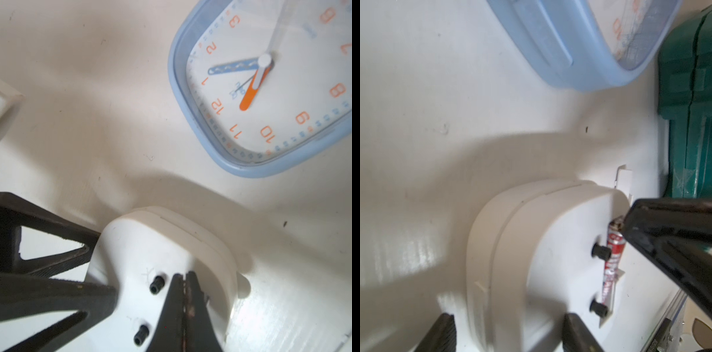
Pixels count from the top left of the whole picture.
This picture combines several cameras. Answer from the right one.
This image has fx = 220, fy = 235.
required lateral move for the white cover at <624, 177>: Right.
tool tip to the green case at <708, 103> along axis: 0.146 meters.
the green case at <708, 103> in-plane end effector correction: Right 0.174 meters, up 0.071 meters.
